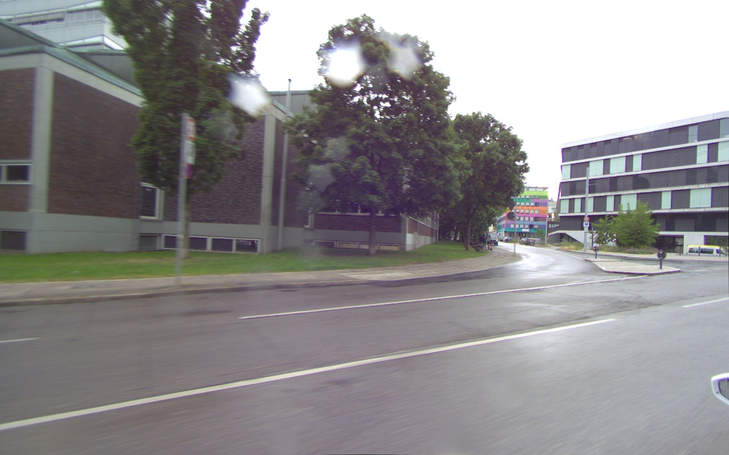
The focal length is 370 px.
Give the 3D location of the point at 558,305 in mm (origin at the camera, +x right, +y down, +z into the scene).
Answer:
(4249, 1608, 8322)

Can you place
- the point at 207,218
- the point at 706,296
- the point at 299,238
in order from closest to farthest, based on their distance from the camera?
1. the point at 706,296
2. the point at 207,218
3. the point at 299,238

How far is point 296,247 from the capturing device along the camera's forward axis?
2301cm

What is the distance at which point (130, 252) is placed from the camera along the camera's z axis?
1774 centimetres

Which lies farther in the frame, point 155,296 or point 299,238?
point 299,238

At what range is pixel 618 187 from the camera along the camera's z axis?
2850 inches

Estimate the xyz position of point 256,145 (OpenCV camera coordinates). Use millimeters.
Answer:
(-6370, -4722, 21584)

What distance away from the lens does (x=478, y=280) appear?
1286 centimetres

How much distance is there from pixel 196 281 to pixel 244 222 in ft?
37.8

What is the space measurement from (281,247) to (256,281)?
41.2 ft

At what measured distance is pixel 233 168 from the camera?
22051 millimetres

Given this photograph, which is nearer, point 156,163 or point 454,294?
point 454,294

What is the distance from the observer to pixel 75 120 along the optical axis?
1778 cm

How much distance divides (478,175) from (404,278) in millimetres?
17471

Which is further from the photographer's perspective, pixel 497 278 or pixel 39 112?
pixel 39 112

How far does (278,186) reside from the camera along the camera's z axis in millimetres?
22034

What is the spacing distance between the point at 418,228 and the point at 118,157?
2461 cm

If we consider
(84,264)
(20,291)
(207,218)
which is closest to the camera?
(20,291)

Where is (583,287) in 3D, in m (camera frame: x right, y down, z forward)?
(6.56, 1.68, 11.33)

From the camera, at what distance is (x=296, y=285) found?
11.2 m

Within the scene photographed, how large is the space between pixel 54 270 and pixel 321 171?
1011 cm

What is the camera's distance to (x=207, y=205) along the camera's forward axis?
22298mm

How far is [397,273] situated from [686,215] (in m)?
71.8
